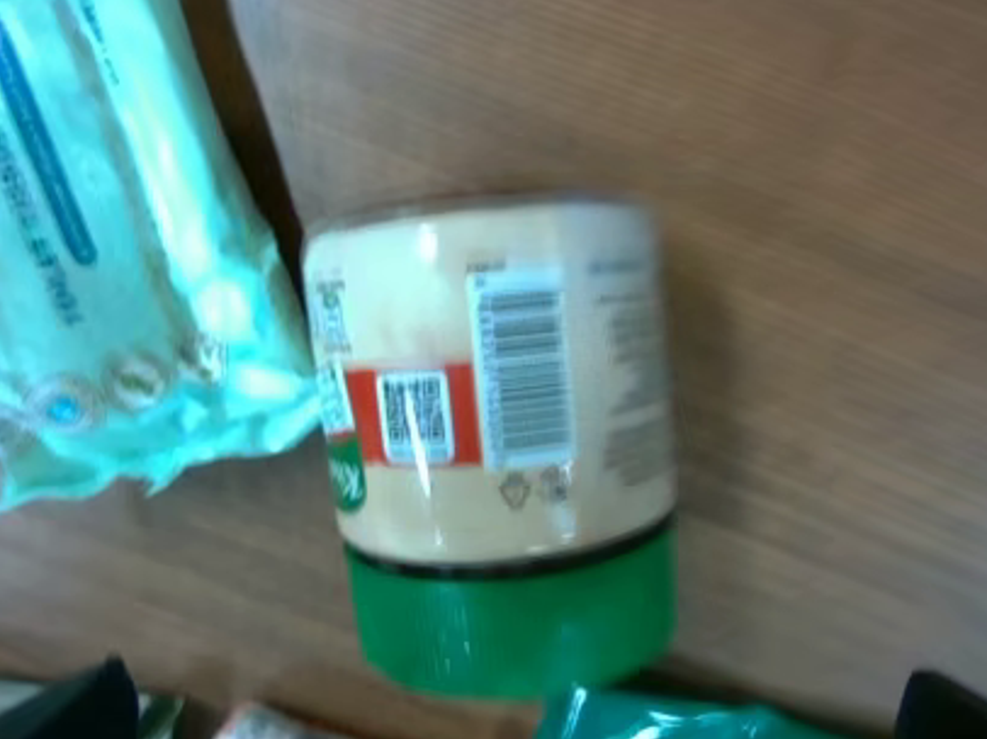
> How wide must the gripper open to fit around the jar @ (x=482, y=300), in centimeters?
6.2 centimeters
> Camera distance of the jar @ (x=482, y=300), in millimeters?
126 millimeters
